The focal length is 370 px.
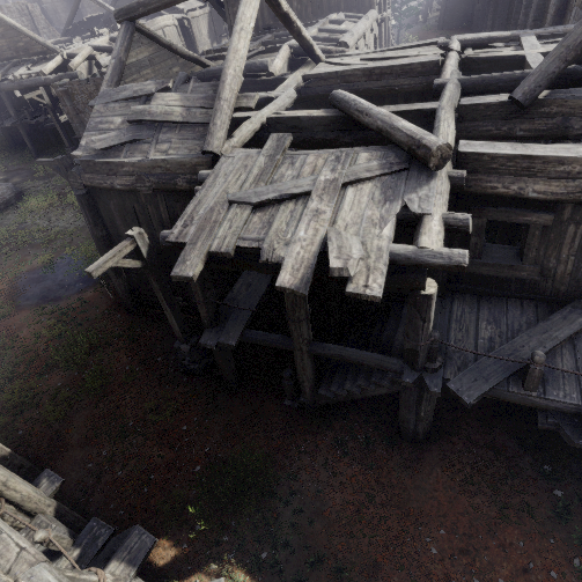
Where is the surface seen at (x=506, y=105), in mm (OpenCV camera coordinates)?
(4509, -3897, 7976)

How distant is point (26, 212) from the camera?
67.2 feet

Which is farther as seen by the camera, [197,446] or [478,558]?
[197,446]

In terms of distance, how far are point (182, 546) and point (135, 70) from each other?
13462 millimetres

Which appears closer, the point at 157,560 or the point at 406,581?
the point at 406,581

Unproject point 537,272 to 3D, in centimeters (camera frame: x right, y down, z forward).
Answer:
(477, -36, 741)

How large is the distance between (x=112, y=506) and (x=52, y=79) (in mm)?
25839

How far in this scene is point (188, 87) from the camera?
31.2 ft

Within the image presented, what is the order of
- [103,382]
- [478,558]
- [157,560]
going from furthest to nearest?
1. [103,382]
2. [157,560]
3. [478,558]

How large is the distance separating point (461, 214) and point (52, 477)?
8.87m

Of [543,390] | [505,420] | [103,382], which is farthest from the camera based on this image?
[103,382]

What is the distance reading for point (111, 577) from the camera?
551cm

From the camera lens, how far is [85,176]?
10069 mm

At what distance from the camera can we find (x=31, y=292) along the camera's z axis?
14613 mm

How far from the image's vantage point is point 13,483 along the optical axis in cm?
623

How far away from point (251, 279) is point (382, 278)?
4.96m

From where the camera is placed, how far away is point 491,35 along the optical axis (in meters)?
12.1

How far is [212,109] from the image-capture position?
8.93 metres

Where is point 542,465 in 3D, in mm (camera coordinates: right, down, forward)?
(5173, 3610, 7909)

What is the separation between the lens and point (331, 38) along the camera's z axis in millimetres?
15872

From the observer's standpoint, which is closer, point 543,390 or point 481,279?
point 543,390

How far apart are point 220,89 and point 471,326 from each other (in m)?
7.60

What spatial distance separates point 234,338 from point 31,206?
62.1 ft
